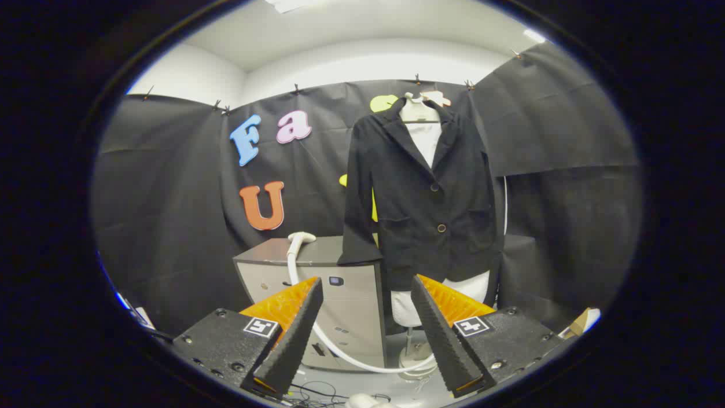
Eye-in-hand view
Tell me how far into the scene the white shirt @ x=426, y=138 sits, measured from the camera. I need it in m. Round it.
Approx. 0.36 metres

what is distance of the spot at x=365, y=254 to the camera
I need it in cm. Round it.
Approx. 34 centimetres

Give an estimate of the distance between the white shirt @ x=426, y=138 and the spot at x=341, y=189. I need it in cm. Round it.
Approx. 42 centimetres

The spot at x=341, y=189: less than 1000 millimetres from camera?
Yes

